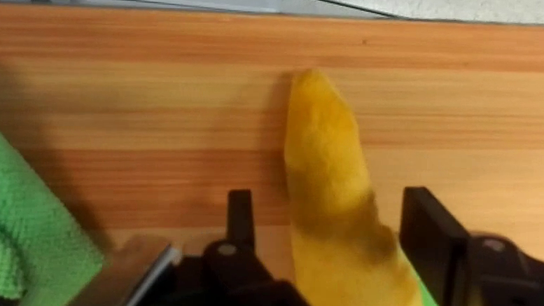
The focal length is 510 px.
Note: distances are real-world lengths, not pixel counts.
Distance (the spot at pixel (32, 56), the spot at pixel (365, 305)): 0.126 m
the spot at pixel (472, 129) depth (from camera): 0.187 m
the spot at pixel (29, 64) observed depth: 0.154 m
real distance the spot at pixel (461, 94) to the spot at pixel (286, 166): 0.067 m
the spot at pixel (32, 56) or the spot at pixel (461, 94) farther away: The spot at pixel (461, 94)
